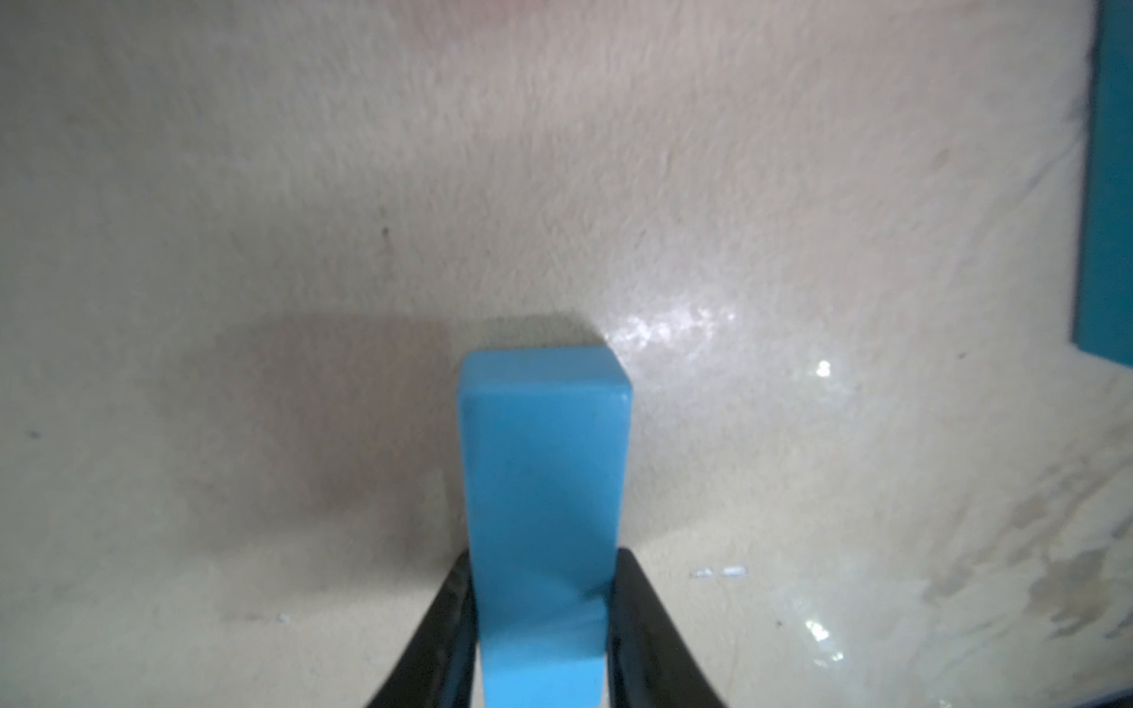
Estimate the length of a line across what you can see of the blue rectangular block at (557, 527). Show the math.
Actual size: about 2.9 cm
Endpoints: (468, 527), (617, 527)
Size in pixels = 617 - 468 = 149 px
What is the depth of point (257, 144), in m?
0.060
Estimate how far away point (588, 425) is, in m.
0.069
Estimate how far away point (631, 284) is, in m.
0.074
